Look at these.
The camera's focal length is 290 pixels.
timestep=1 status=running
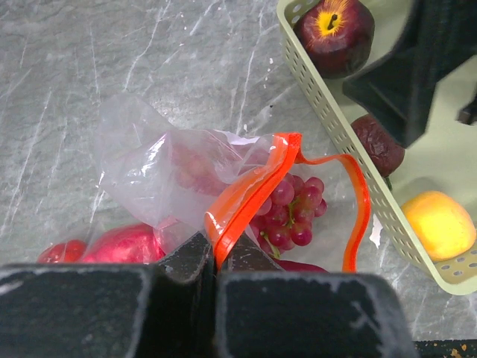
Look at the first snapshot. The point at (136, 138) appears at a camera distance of 33.7 cm.
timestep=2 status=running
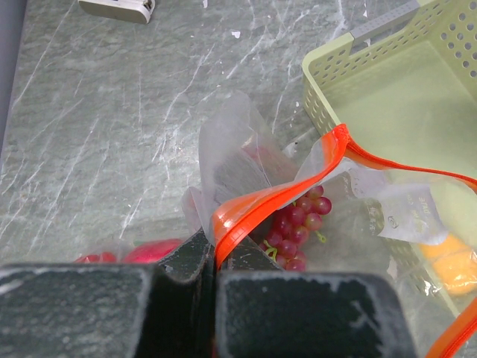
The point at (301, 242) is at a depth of 29.1 cm.
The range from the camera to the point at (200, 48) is 40.7 cm.
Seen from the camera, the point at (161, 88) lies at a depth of 40.0 cm.
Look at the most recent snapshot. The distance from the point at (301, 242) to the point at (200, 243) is 21.1 cm.
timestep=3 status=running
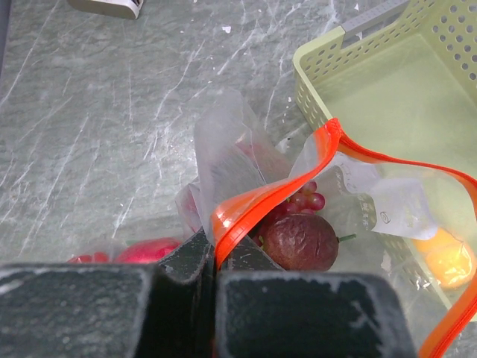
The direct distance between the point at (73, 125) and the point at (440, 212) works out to 47.4 cm.
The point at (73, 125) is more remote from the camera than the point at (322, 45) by 9.3 cm.
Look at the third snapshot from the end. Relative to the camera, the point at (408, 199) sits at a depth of 31.5 cm.
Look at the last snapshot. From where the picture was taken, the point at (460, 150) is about 34.8 cm away.
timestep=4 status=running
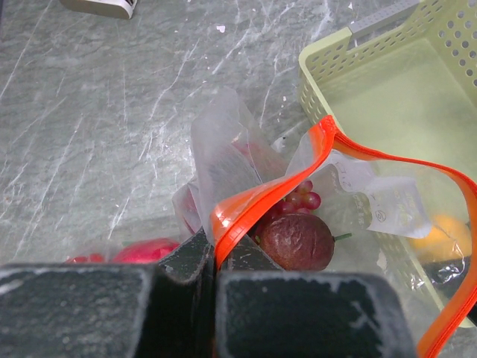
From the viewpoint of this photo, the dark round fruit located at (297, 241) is 23.7 cm away.
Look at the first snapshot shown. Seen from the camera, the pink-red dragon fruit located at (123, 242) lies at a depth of 25.4 cm.
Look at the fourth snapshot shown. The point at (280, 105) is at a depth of 37.6 cm.
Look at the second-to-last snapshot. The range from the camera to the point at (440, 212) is 33.6 cm.
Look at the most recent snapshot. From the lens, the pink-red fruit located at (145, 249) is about 27.6 cm away.
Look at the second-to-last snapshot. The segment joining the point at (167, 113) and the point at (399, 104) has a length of 29.8 cm.
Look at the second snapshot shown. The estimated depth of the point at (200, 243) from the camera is 9.8 cm.
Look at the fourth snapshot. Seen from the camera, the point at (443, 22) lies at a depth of 34.7 cm.
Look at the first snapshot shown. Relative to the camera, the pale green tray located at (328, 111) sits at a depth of 26.4 cm.
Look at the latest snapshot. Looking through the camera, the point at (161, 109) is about 38.4 cm away.
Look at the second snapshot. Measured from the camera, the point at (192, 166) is 37.4 cm away.
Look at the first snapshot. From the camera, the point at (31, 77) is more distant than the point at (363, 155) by 11.5 cm.
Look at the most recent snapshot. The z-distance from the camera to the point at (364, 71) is 37.6 cm.
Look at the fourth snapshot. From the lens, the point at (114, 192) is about 36.7 cm away.
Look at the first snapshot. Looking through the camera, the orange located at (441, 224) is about 25.7 cm away.
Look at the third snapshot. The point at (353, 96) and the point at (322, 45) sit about 10.0 cm from each other.
